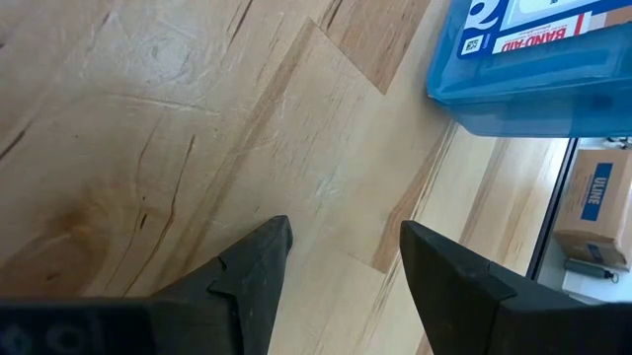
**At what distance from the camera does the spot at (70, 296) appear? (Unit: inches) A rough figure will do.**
around 3 inches

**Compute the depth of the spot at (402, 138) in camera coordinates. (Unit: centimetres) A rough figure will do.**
around 14 centimetres

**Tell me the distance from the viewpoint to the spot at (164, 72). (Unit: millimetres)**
around 84 millimetres

